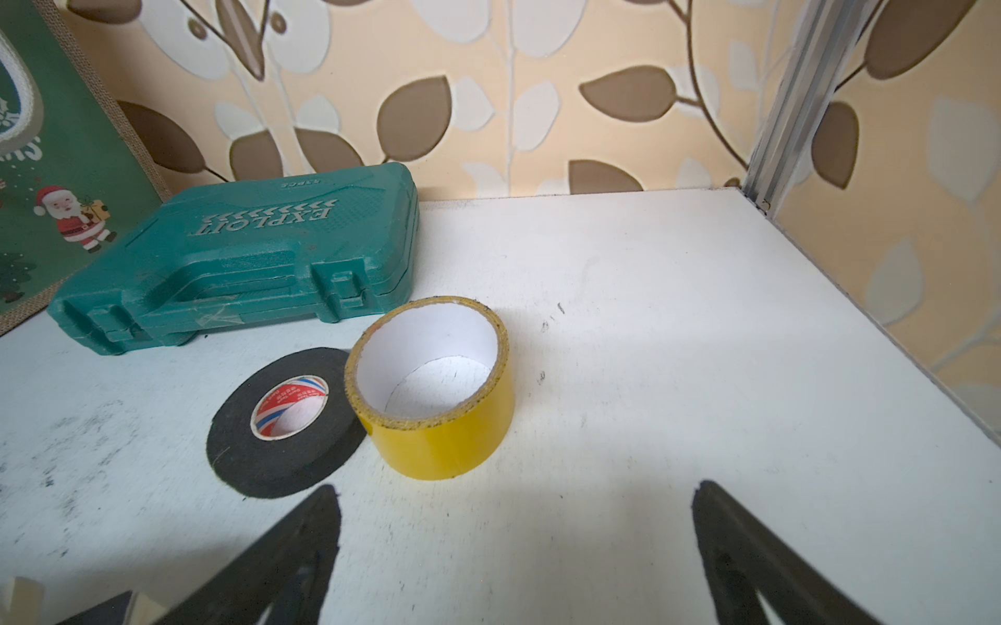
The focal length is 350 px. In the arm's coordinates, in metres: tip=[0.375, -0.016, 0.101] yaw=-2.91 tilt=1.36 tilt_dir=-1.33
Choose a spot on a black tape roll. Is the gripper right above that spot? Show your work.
Black tape roll: pixel (287, 421)
Where the gripper would land: (523, 610)
Error right in the image ≈ -0.140 m
Error up in the image ≈ 0.080 m
Image right, in the arm's axes = (cos(yaw), sin(yaw)) = (cos(-2.91), sin(-2.91)) = (-0.973, -0.230)
Image up, in the arm's axes = (-sin(yaw), cos(yaw)) = (0.230, -0.973)
Move = error right × image right + error up × image up = -0.140 × (-0.973, -0.230) + 0.080 × (0.230, -0.973) = (0.155, -0.046) m
Goal = tip + move = (0.375, -0.016) + (0.155, -0.046) = (0.530, -0.062) m
Distance to move = √(0.155² + (-0.046)²) = 0.162 m
Lined up (within 0.02 m)? 0.162 ≥ 0.02, so no
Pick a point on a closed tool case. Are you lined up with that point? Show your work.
Closed tool case: pixel (244, 264)
Where the gripper would land: (523, 610)
Error right in the image ≈ -0.223 m
Error up in the image ≈ 0.201 m
Image right, in the arm's axes = (cos(yaw), sin(yaw)) = (cos(-2.91), sin(-2.91)) = (-0.973, -0.230)
Image up, in the arm's axes = (-sin(yaw), cos(yaw)) = (0.230, -0.973)
Move = error right × image right + error up × image up = -0.223 × (-0.973, -0.230) + 0.201 × (0.230, -0.973) = (0.263, -0.144) m
Goal = tip + move = (0.375, -0.016) + (0.263, -0.144) = (0.638, -0.160) m
Distance to move = √(0.263² + (-0.144)²) = 0.300 m
Lined up (within 0.02 m)? 0.300 ≥ 0.02, so no
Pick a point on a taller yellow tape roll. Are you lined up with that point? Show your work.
Taller yellow tape roll: pixel (434, 401)
Where the gripper would land: (523, 610)
Error right in the image ≈ -0.055 m
Error up in the image ≈ 0.100 m
Image right, in the arm's axes = (cos(yaw), sin(yaw)) = (cos(-2.91), sin(-2.91)) = (-0.973, -0.230)
Image up, in the arm's axes = (-sin(yaw), cos(yaw)) = (0.230, -0.973)
Move = error right × image right + error up × image up = -0.055 × (-0.973, -0.230) + 0.100 × (0.230, -0.973) = (0.077, -0.085) m
Goal = tip + move = (0.375, -0.016) + (0.077, -0.085) = (0.452, -0.101) m
Distance to move = √(0.077² + (-0.085)²) = 0.115 m
Lined up (within 0.02 m)? 0.115 ≥ 0.02, so no
